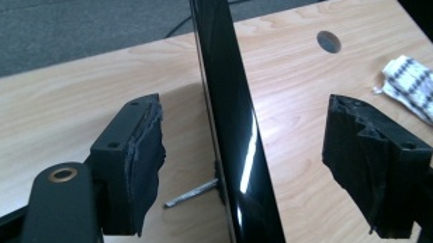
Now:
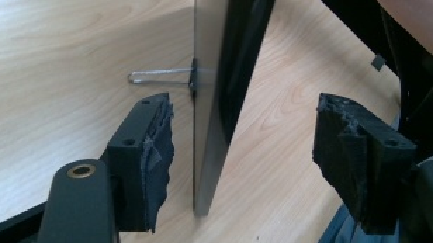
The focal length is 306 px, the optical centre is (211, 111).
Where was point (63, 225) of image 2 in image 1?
on the gripper
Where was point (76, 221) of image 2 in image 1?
on the gripper
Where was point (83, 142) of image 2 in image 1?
out of view
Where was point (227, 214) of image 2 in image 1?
out of view
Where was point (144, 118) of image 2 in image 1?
on the gripper
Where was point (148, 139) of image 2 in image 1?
on the gripper
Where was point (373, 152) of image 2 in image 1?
on the gripper
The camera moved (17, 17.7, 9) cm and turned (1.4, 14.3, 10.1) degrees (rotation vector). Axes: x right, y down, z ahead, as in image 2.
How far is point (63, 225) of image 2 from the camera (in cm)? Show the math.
Match in image 1: it moves with the camera, so can't triangulate
Depth: about 5.5 cm
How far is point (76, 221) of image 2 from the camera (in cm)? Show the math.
Match in image 1: it moves with the camera, so can't triangulate
Depth: about 5.7 cm
